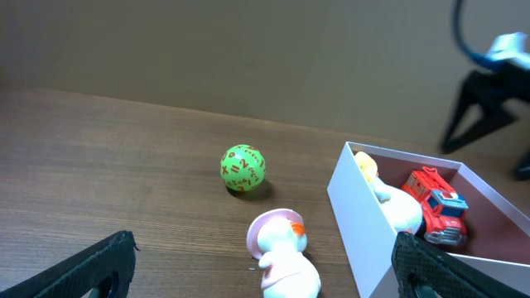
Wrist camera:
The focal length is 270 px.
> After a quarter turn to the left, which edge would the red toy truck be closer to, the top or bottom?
top
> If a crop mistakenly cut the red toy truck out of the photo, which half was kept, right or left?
left
